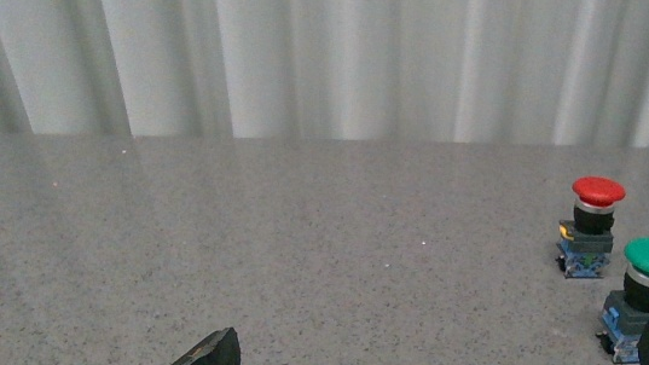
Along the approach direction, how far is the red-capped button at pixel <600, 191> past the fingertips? Approx. 9.7 in.
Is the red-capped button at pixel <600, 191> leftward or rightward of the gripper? Looks like right.
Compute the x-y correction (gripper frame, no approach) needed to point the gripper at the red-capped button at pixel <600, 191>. Move the gripper 5.9 in right and 3.1 in down.
